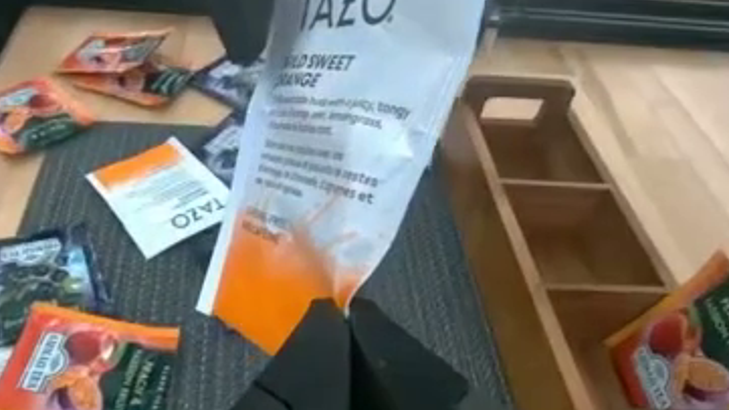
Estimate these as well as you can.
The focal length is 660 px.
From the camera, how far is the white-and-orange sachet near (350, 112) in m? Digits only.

0.119

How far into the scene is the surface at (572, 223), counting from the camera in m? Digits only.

0.411

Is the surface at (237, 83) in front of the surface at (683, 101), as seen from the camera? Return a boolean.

true

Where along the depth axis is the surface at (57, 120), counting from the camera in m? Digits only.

0.428

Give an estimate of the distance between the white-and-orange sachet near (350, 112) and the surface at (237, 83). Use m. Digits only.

0.397

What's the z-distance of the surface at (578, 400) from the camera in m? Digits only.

0.288

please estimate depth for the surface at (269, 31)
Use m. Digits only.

0.144

